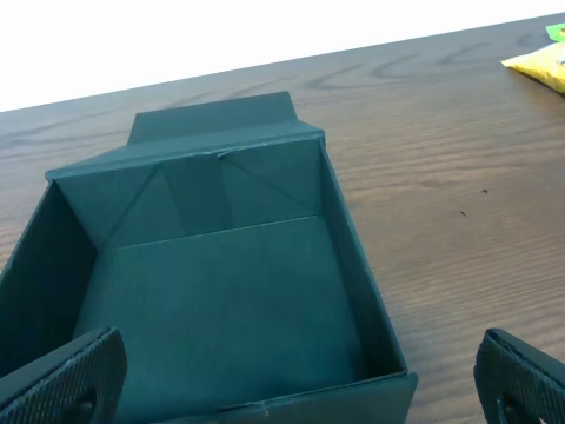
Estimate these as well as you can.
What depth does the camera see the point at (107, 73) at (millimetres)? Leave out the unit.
564
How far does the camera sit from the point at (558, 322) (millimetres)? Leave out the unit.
235
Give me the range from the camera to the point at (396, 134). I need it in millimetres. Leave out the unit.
409
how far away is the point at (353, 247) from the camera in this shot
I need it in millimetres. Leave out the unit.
219
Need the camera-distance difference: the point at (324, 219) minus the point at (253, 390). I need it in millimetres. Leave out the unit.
95
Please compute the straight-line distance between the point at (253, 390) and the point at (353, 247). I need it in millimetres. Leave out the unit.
102
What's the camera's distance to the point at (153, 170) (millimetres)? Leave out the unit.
279
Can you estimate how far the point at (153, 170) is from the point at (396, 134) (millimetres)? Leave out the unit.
257
